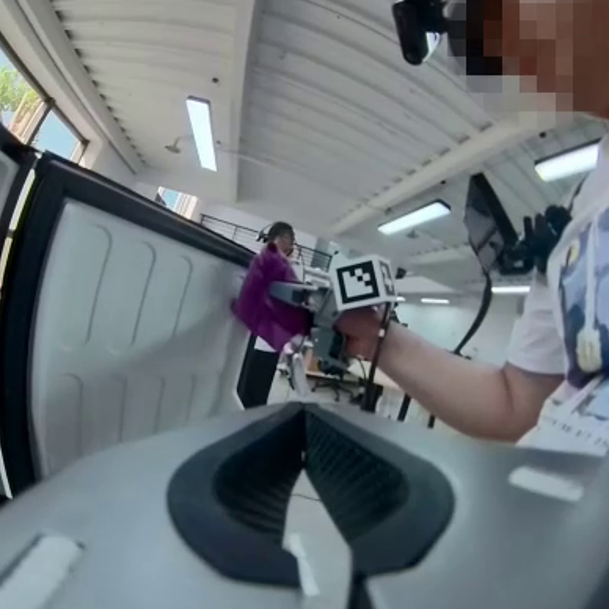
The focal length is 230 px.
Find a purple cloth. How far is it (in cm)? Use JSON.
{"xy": [275, 322], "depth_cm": 37.8}
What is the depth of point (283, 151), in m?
2.464
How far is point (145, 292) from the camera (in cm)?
26.8
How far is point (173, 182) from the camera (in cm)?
340.9
